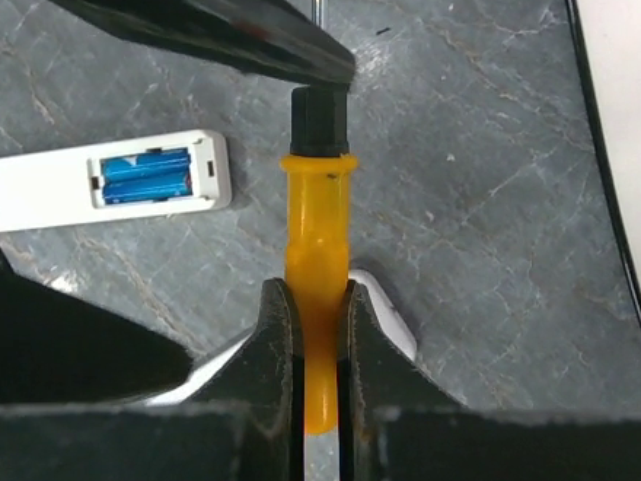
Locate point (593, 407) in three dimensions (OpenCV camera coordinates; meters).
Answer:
(0.115, 0.070, 0.238)

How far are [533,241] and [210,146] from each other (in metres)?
0.143

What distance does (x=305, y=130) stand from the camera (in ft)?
0.436

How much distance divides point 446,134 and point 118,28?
18.3 cm

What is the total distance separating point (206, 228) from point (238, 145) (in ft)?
0.139

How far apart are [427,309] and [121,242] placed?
0.152 meters

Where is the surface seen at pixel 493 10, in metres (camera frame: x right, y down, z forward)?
(0.071, -0.095, 0.230)

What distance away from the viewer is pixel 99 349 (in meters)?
0.143

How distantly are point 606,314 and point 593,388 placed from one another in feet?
0.106

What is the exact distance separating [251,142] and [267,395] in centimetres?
19.1

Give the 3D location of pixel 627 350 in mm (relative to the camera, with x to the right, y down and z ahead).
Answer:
(127, 45, 232)

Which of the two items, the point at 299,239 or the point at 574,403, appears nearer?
the point at 299,239

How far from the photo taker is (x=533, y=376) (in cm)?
24.3

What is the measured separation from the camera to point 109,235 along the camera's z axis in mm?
284

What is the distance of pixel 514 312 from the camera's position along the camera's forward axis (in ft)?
0.793

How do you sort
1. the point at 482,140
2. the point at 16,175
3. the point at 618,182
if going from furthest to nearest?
the point at 16,175, the point at 482,140, the point at 618,182

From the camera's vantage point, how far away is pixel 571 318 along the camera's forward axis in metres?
0.236

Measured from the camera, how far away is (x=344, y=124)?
0.135 m

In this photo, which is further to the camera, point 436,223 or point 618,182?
point 436,223

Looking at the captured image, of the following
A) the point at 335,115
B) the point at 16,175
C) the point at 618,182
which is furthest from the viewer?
the point at 16,175

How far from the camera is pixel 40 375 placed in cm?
13.1

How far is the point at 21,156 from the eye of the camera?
26.8cm

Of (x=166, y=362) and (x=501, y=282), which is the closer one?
(x=166, y=362)
